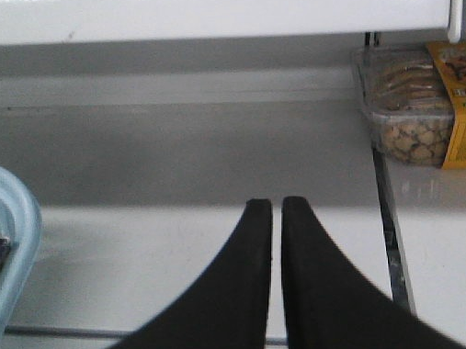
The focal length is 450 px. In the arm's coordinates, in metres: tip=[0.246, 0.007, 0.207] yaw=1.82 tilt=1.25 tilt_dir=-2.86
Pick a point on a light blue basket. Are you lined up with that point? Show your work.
Light blue basket: pixel (13, 204)
Where the gripper would land if it went straight down: (275, 232)
Gap right in the picture: about -0.177 m
Gap up in the picture: about 0.119 m
Picture right, in the arm's axes = (cos(yaw), sin(yaw)) = (cos(1.82), sin(1.82)) = (-0.247, 0.969)
Picture up, in the arm's axes = (-sin(yaw), cos(yaw)) = (-0.969, -0.247)
Move = gap right * picture right + gap up * picture up = -0.177 * (-0.247, 0.969) + 0.119 * (-0.969, -0.247) = (-0.072, -0.201) m
Target = tip + move = (0.246, 0.007) + (-0.072, -0.201) = (0.174, -0.194) m
Distance to move = sqrt((-0.072)^2 + (-0.201)^2) = 0.214 m
Lined up (within 0.02 m)? 0.214 >= 0.02, so no
